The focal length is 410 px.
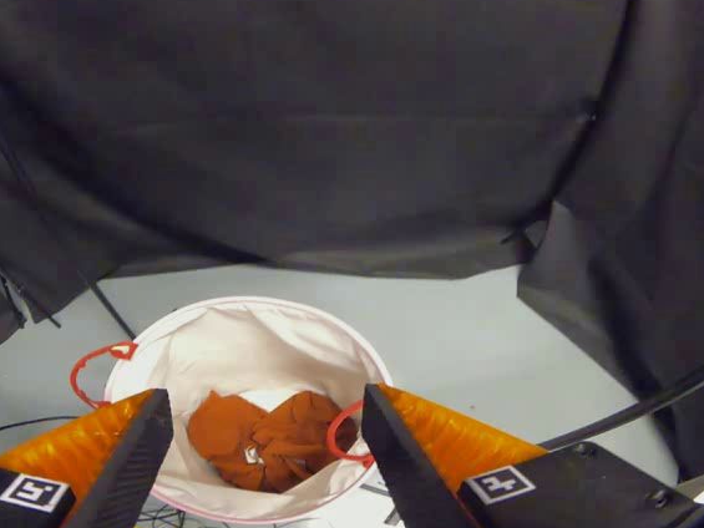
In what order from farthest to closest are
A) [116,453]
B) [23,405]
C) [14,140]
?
[23,405] > [14,140] > [116,453]

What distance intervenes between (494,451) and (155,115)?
754 millimetres

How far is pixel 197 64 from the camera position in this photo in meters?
0.559

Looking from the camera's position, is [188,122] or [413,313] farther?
[413,313]

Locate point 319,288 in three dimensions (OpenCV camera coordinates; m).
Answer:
(-0.090, 0.079, 1.134)

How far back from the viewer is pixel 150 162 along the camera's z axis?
0.703 metres

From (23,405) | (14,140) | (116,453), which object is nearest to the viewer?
(116,453)

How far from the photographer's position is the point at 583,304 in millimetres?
1105

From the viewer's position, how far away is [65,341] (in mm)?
961

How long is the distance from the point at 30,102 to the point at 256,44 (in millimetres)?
474

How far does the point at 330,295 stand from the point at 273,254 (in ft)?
0.748

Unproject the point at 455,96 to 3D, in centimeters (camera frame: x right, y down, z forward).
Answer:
(22.0, -36.0, 70.7)

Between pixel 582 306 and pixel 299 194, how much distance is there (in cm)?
95.3

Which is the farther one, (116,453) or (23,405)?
(23,405)

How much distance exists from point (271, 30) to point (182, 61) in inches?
6.54

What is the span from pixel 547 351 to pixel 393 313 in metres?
0.540

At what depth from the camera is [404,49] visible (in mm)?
608

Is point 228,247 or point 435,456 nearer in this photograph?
point 435,456

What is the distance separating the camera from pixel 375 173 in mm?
834

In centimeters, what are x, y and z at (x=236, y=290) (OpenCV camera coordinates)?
(-32.5, 9.0, 109.5)

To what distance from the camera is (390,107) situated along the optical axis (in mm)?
705

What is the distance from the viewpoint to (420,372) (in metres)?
1.072

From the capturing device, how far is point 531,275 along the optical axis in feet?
3.907
